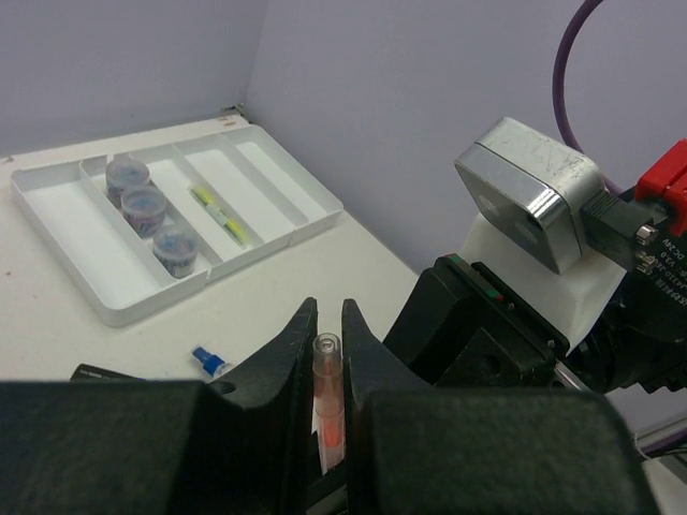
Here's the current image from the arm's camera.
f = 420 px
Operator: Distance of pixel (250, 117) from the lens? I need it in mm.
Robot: 990 mm.
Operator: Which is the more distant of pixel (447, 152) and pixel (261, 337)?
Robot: Pixel (447, 152).
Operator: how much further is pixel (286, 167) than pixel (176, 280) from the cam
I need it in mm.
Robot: 301 mm.
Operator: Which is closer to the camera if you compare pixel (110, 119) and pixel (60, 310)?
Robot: Pixel (60, 310).
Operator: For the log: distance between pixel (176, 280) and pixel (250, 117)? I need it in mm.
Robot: 573 mm.
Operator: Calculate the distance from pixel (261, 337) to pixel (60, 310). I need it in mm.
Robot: 247 mm.
